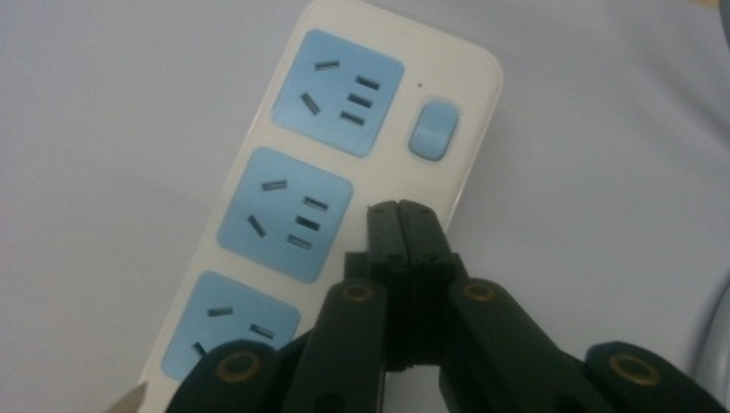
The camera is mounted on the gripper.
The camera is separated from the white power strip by 11.7 centimeters.
